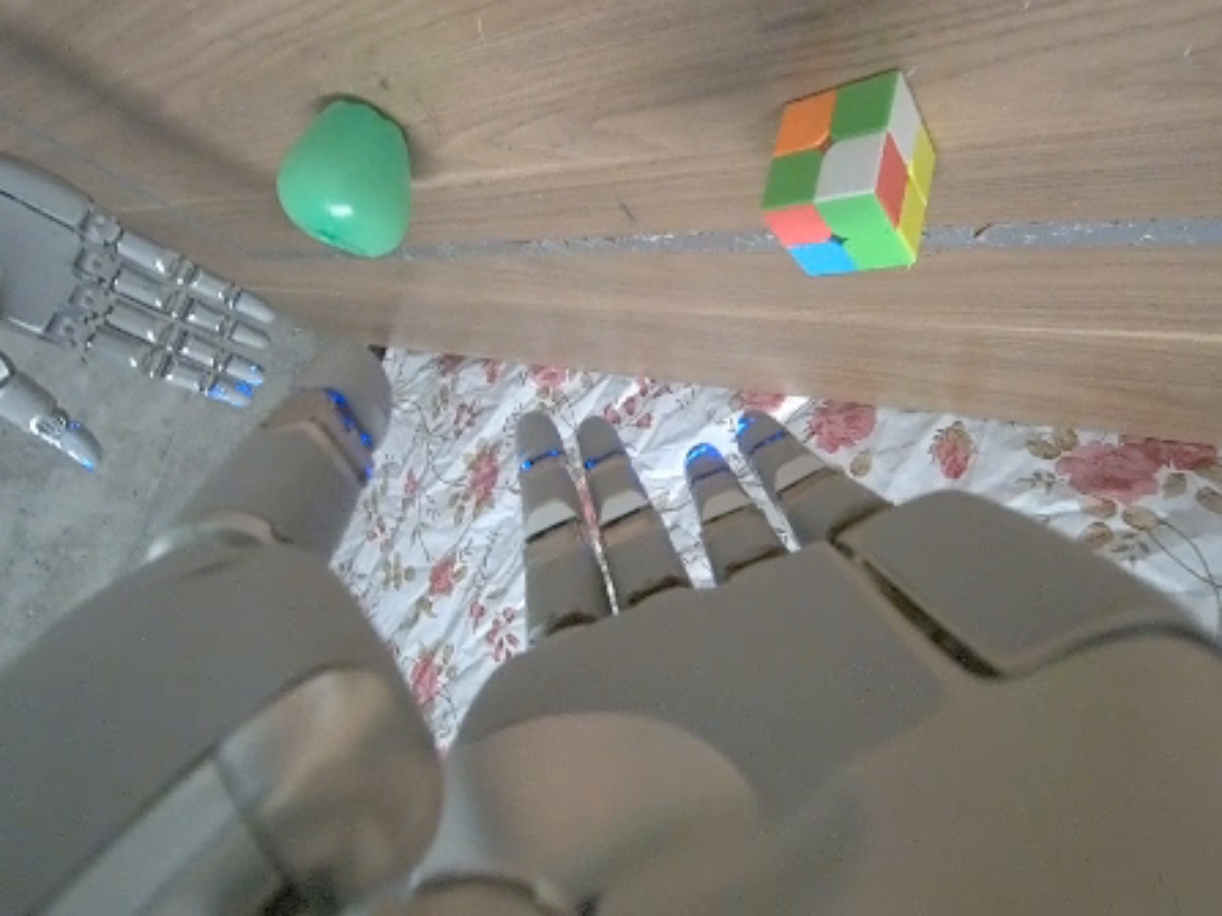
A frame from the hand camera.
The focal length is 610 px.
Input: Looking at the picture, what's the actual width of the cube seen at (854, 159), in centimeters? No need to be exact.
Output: 7 centimeters
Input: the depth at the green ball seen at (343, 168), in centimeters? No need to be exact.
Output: 33 centimeters
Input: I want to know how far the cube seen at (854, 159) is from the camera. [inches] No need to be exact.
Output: 9 inches
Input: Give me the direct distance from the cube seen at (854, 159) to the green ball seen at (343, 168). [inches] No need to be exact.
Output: 10 inches
